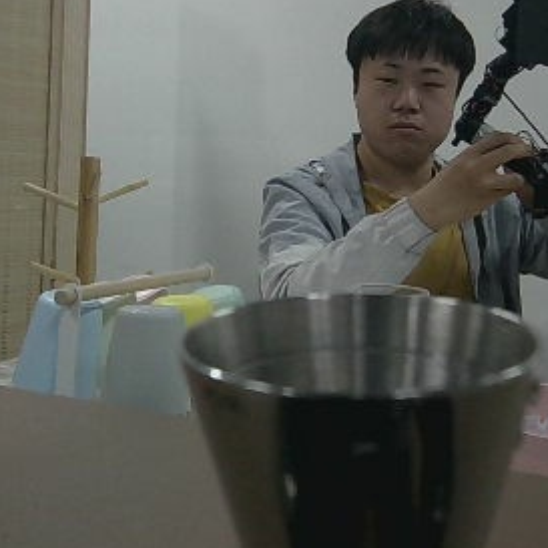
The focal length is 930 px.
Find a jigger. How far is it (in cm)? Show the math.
Location: (360, 418)
Opposite edges: (219, 474), (504, 474)
Apparent size = 504 - 219 = 285 px
Actual size ~ 4.7 cm
Depth = focal length * actual size / apparent size = 930 * 4.7 / 285 = 15.3 cm
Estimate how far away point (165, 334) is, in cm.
76.0
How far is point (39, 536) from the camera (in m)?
0.437
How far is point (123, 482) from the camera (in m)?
0.518
